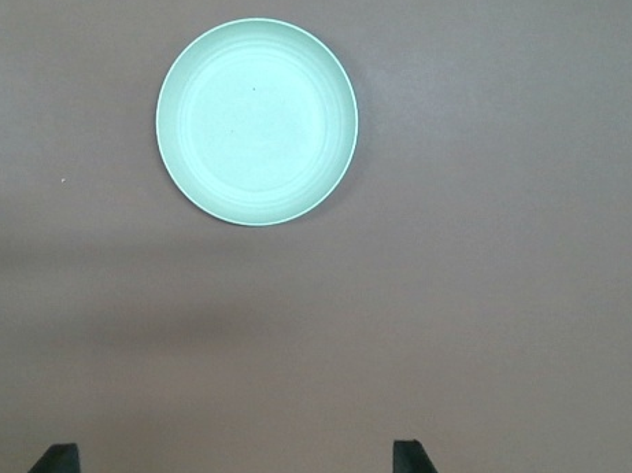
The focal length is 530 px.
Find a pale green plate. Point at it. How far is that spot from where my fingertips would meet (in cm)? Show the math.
Where the fingertips would meet: pixel (237, 451), depth ≈ 16.4 cm
Pale green plate: pixel (258, 104), depth ≈ 60.4 cm
Ahead = object depth − fingertip depth = 60.4 − 16.4 = 44.0 cm
Right of the fingertips ≈ -0.5 cm
Down from the fingertips ≈ -23.5 cm
Distance = √(ahead² + right² + down²) = √(44.0² + (-0.5)² + (-23.5)²) = 49.9 cm
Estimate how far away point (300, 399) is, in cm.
67.2
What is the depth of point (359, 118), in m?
0.607
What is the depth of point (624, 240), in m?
0.622
